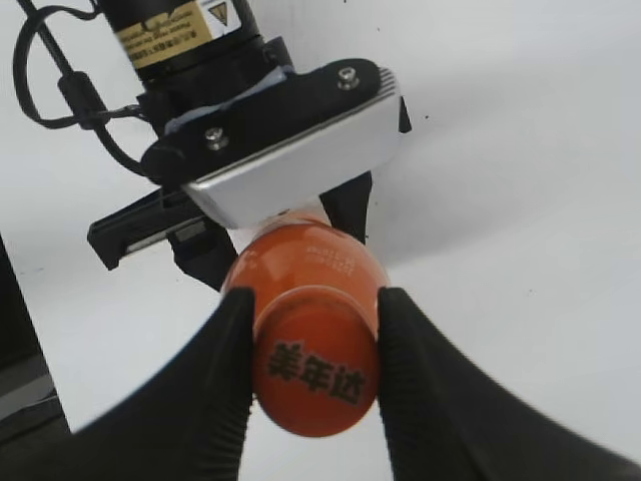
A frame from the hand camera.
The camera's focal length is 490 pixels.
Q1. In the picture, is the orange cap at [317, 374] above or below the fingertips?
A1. Below.

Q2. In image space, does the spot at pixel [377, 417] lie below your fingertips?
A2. Yes.

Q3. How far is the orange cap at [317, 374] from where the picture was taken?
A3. 11.9 centimetres.

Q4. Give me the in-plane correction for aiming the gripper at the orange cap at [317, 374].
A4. Left: 0.0 centimetres; down: 0.9 centimetres.

